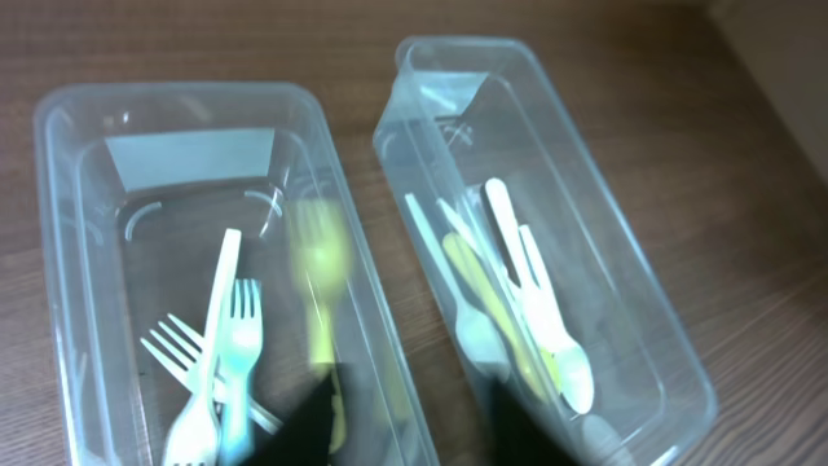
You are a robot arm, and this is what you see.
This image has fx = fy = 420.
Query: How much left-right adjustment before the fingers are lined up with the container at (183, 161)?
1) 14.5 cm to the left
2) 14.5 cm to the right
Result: 1) 14.5 cm to the left
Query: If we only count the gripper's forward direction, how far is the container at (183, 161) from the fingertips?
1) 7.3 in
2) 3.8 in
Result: 1) 7.3 in
